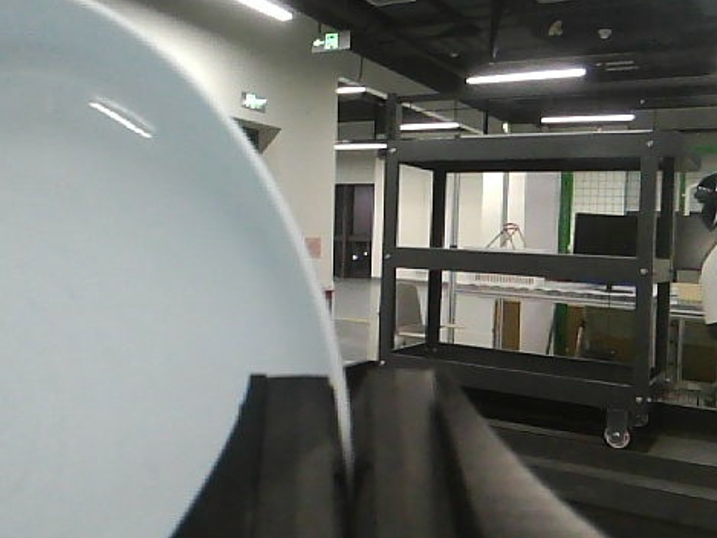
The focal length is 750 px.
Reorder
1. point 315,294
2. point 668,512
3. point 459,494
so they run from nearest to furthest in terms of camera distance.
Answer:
point 459,494, point 315,294, point 668,512

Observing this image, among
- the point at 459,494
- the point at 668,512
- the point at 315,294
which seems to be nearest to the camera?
the point at 459,494

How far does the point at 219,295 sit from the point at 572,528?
85mm

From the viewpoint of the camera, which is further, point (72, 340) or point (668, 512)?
point (668, 512)

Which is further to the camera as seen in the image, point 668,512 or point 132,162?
point 668,512

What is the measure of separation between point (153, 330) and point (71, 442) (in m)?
0.028

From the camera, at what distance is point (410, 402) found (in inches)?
4.04

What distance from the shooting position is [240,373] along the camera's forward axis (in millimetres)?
143

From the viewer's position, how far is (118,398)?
0.495 feet

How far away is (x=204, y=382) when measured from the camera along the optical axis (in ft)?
0.478

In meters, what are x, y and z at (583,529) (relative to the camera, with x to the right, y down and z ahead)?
(0.023, 0.026, 0.079)

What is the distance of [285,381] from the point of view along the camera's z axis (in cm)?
10.7

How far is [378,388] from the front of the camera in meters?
0.104

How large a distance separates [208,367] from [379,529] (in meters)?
0.070

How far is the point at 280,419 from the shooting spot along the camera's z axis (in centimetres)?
9.8

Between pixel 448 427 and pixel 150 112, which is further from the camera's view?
pixel 150 112

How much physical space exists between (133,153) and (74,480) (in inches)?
2.60

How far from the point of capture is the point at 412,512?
0.086 meters

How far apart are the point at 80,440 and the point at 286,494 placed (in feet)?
0.273

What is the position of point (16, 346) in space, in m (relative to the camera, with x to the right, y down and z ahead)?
(-0.071, 0.016, 0.159)

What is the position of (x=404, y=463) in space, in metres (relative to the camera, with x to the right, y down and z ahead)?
(0.005, 0.023, 0.093)

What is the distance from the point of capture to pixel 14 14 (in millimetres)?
146
